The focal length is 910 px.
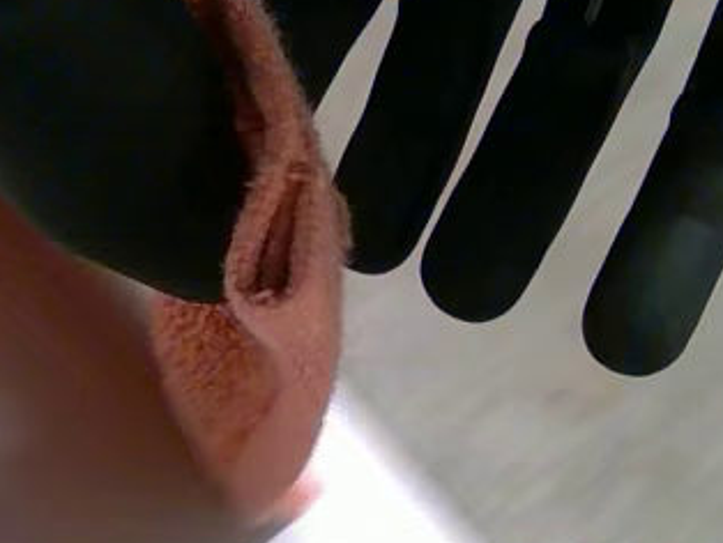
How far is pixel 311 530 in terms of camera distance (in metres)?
0.410

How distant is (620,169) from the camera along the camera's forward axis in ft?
1.717

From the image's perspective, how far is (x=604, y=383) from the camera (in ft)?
1.756

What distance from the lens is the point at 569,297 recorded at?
0.536 metres

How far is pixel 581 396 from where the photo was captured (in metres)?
0.539

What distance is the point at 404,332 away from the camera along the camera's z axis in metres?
0.564

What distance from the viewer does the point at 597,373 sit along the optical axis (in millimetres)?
536
